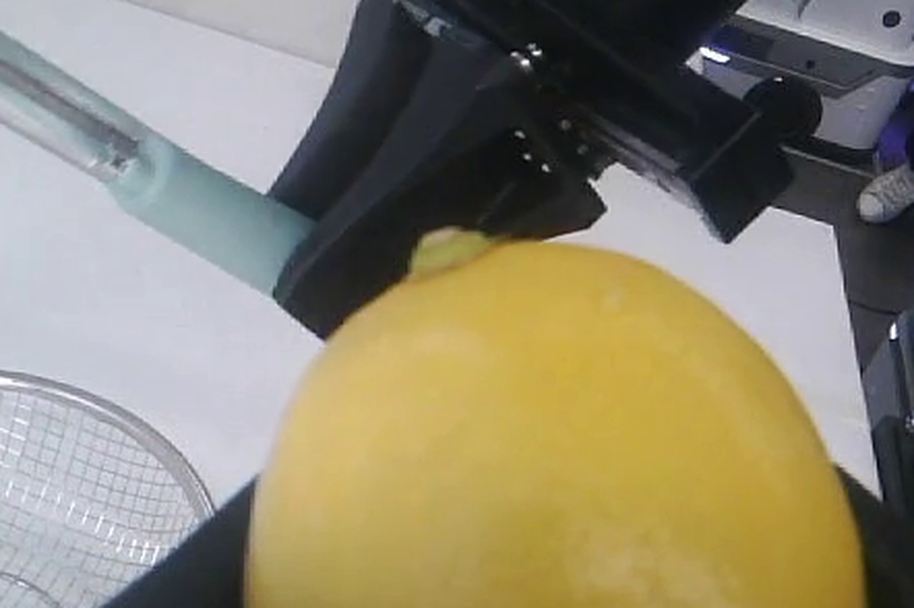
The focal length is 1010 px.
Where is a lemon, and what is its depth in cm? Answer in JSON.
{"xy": [557, 567], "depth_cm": 7.4}
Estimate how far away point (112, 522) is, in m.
0.368
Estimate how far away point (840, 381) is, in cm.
61.1
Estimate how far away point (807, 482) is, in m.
0.085
